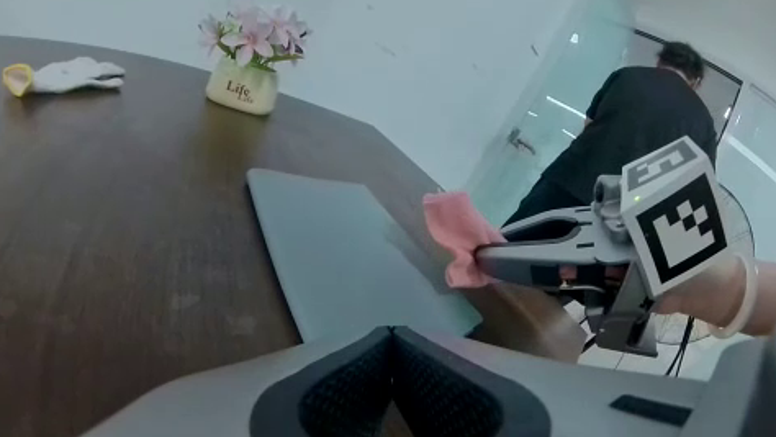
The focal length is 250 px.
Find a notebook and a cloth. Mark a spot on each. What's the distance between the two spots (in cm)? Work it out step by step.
Notebook: at (344, 254), depth ≈ 20.7 cm
Cloth: at (455, 238), depth ≈ 21.9 cm
Difference in the image plane ≈ 9.9 cm
Depth difference = 21.9 - 20.7 = 1.2 cm
Distance = √(difference in the image plane² + depth difference²) = √(9.9² + 1.2²) = 10.0 cm
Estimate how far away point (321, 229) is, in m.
0.218
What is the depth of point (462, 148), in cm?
116.0
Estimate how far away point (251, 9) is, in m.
0.275
